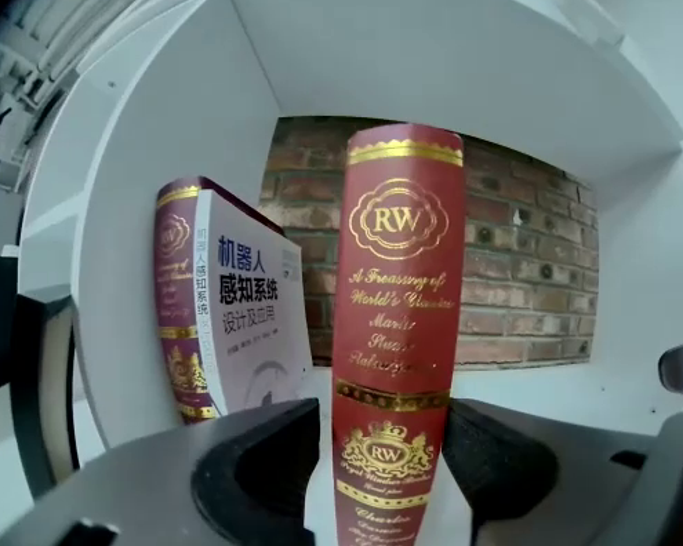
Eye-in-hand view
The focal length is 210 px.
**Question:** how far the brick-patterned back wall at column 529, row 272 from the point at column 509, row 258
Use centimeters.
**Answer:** 6.1 centimeters.

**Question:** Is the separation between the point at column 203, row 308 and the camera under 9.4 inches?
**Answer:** Yes.

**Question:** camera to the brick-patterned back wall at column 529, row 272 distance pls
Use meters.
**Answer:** 0.337 meters.

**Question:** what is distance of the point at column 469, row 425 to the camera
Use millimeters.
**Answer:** 53 millimeters.

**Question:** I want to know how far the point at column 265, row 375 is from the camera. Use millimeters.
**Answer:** 174 millimeters.

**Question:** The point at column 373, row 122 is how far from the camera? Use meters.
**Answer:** 0.395 meters.

